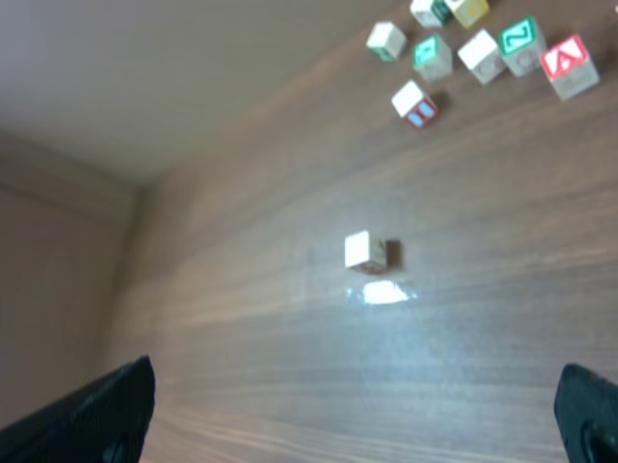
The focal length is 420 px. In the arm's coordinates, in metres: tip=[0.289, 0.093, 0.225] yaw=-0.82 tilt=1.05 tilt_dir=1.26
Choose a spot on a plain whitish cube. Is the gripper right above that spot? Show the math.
Plain whitish cube: pixel (478, 53)
Spot straight below the gripper: (598, 409)
Error right in the picture ~ -0.030 m
Error up in the picture ~ 0.302 m
Picture right, in the arm's axes = (cos(yaw), sin(yaw)) = (cos(-0.82), sin(-0.82)) = (0.682, -0.731)
Picture up, in the arm's axes = (-sin(yaw), cos(yaw)) = (0.731, 0.682)
Move = error right * picture right + error up * picture up = -0.030 * (0.682, -0.731) + 0.302 * (0.731, 0.682) = (0.200, 0.228) m
Goal = tip + move = (0.289, 0.093) + (0.200, 0.228) = (0.489, 0.321) m
Length of the move = sqrt(0.200**2 + 0.228**2) = 0.303 m
Lined up (within 0.02 m)? 0.303 >= 0.02, so no
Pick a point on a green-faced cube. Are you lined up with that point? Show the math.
Green-faced cube: pixel (520, 37)
Spot straight below the gripper: (598, 409)
Error right in the picture ~ 0.008 m (measured parallel to the ground, though from here the point appears left of the landing spot)
Error up in the picture ~ 0.292 m
Picture right, in the arm's axes = (cos(yaw), sin(yaw)) = (cos(-0.82), sin(-0.82)) = (0.682, -0.731)
Picture up, in the arm's axes = (-sin(yaw), cos(yaw)) = (0.731, 0.682)
Move = error right * picture right + error up * picture up = 0.008 * (0.682, -0.731) + 0.292 * (0.731, 0.682) = (0.219, 0.193) m
Goal = tip + move = (0.289, 0.093) + (0.219, 0.193) = (0.508, 0.286) m
Length of the move = sqrt(0.219**2 + 0.193**2) = 0.292 m
Lined up (within 0.02 m)? 0.292 >= 0.02, so no
